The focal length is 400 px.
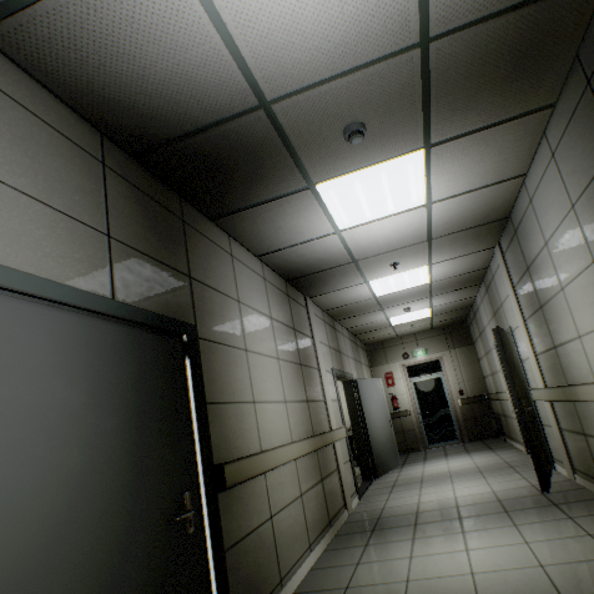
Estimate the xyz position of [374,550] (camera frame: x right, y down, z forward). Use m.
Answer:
(0.78, 2.54, 3.78)

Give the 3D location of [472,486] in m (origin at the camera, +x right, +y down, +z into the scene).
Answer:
(2.58, 2.78, 5.52)

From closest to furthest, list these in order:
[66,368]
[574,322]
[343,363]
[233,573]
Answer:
[66,368]
[233,573]
[574,322]
[343,363]

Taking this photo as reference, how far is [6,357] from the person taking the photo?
1637 mm

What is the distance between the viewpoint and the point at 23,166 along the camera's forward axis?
201 cm

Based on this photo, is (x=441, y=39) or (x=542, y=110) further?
(x=542, y=110)

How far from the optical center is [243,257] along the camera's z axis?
172 inches

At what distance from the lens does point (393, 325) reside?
985cm

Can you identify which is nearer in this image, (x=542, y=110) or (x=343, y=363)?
(x=542, y=110)

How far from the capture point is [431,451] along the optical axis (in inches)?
406

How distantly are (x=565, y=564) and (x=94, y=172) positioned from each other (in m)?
4.10

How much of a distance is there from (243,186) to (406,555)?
3585 millimetres

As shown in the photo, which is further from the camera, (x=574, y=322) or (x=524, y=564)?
(x=574, y=322)

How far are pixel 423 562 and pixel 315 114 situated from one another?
145 inches

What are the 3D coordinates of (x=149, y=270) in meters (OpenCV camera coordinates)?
(-0.96, -0.16, 2.70)

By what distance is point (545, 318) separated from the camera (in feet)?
14.4

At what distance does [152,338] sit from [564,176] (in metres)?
3.36

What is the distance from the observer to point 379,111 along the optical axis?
281cm

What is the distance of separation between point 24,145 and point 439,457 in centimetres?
940

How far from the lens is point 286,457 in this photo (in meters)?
3.82

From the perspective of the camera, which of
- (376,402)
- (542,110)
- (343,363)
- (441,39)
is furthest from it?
(376,402)

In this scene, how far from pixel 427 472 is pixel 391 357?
461 centimetres

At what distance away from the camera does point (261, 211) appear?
3.79 meters
